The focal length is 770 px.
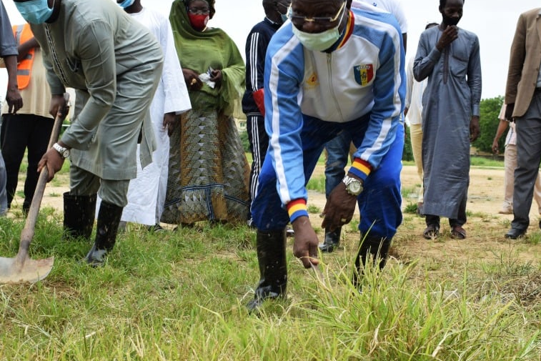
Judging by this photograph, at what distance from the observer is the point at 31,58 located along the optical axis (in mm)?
6806

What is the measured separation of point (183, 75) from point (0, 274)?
2.79 meters

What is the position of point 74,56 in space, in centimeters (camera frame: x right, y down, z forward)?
(-106, -67, 414)

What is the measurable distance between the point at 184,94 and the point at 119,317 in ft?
10.2

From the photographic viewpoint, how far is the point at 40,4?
3814mm

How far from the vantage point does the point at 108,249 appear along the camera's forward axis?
178 inches

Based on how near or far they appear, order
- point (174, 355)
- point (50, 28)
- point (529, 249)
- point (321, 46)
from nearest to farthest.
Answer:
point (174, 355) → point (321, 46) → point (50, 28) → point (529, 249)

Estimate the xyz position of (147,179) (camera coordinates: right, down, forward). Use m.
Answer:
(-0.97, -0.01, 6.03)

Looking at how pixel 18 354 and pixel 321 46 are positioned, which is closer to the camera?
pixel 18 354

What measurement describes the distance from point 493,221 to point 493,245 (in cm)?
197

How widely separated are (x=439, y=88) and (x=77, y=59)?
11.2 feet

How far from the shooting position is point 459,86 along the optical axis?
21.2 ft

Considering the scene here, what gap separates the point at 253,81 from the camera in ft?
18.9

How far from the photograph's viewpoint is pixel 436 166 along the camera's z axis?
6.50m

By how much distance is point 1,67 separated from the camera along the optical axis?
6819 mm

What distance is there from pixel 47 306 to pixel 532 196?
4.44 meters

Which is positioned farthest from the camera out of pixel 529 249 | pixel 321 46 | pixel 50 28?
pixel 529 249

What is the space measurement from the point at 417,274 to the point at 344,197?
152 cm

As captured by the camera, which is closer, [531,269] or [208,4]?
[531,269]

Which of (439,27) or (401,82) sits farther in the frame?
(439,27)

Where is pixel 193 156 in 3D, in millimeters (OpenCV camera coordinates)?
(-639, -195, 6347)

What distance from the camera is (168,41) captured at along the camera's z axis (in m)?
6.12

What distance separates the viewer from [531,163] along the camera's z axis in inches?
250
